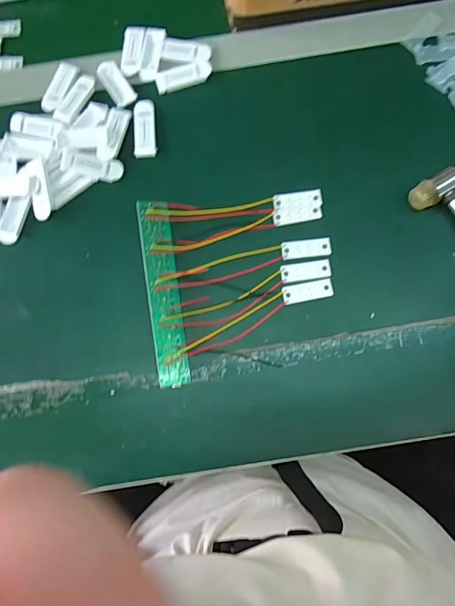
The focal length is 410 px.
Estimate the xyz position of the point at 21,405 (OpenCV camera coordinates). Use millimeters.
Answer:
(-190, 94, 376)

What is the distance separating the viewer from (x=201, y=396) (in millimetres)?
374

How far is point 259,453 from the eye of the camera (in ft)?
1.199

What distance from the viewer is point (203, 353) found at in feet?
1.251

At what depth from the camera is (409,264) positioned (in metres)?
0.391

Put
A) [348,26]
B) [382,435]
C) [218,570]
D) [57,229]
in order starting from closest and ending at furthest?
[218,570]
[382,435]
[57,229]
[348,26]

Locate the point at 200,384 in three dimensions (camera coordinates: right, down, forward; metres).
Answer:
(-0.025, 0.075, 0.375)

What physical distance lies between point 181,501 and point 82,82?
17.60 inches

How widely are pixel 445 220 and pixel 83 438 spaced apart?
1.302 feet

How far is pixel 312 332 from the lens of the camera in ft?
1.247

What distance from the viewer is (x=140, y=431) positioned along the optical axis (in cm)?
36.7

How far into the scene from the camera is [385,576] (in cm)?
27.0

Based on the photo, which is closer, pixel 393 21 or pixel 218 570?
pixel 218 570

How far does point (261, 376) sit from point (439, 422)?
0.535 feet

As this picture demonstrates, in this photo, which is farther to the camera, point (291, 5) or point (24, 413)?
point (291, 5)

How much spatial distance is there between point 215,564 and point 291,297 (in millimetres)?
223

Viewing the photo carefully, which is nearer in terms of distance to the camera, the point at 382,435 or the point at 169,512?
the point at 382,435

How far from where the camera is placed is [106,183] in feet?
1.361

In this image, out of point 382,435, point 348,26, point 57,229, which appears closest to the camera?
point 382,435

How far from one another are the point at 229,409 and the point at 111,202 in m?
0.236

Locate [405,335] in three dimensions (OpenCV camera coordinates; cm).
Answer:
(16.5, 3.0, 37.7)

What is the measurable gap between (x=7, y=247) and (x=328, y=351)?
1.075ft

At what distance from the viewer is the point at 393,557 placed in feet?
0.940
